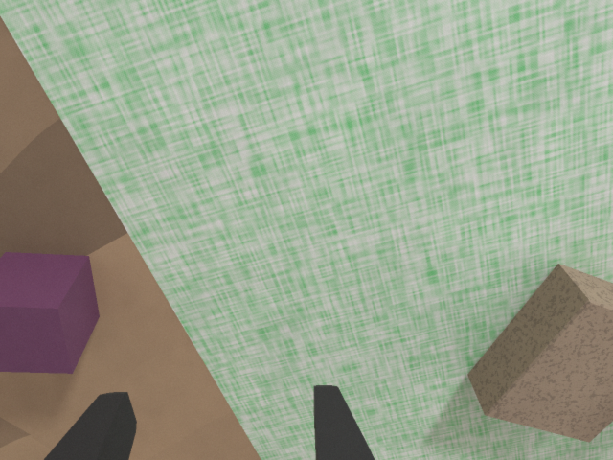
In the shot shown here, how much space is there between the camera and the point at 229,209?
19.8 cm

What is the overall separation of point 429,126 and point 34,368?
0.597ft

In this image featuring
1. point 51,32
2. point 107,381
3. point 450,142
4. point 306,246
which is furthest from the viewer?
point 107,381

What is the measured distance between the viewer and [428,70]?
6.80 inches

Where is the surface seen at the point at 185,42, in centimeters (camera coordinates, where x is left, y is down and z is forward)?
(4.1, -6.3, 16.4)

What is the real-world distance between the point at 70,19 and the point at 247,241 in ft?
0.336

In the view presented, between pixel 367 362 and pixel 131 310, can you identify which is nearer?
pixel 131 310

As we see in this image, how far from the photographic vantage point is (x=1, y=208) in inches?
7.62

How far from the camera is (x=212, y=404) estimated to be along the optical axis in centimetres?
26.0

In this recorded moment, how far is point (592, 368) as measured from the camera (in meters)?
0.218

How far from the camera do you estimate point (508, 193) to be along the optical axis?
200 mm

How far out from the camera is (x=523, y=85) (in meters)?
0.177

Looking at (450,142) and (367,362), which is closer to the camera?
(450,142)

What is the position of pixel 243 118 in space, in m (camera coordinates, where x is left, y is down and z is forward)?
(0.023, -0.041, 0.179)

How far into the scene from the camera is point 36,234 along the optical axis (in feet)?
0.658

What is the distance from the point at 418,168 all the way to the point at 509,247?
6.0cm

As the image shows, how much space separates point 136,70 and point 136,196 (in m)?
0.050
